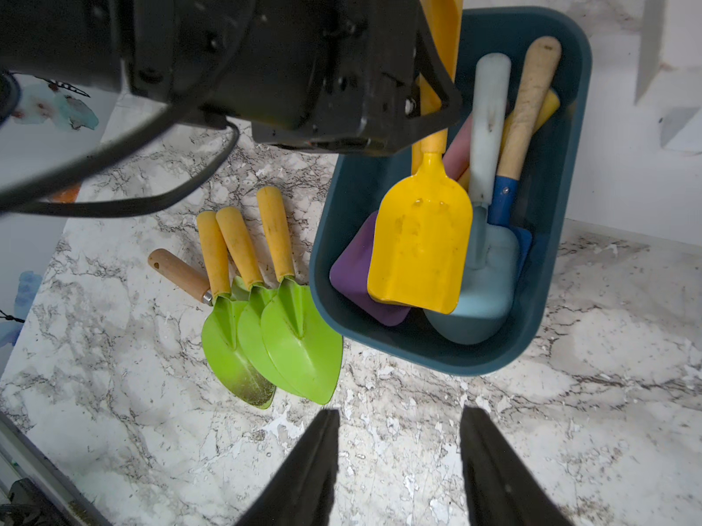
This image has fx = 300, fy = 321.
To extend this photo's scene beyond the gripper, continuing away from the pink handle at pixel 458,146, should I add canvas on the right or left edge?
left
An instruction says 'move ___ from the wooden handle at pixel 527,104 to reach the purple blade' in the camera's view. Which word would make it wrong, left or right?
right
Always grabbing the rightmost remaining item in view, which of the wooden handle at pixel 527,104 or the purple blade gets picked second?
the purple blade
